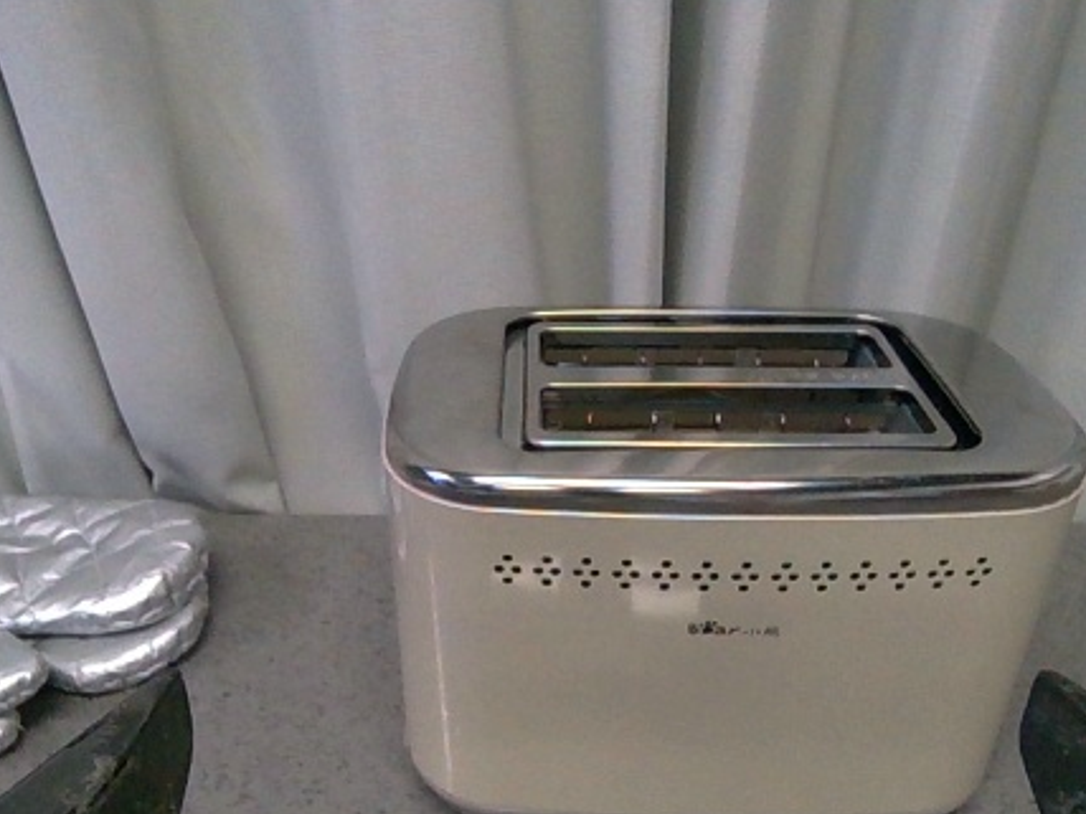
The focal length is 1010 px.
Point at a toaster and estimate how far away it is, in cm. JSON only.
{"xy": [724, 559], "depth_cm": 33.5}
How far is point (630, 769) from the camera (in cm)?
39.3
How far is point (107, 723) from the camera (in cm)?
8.8
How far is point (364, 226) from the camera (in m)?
0.529
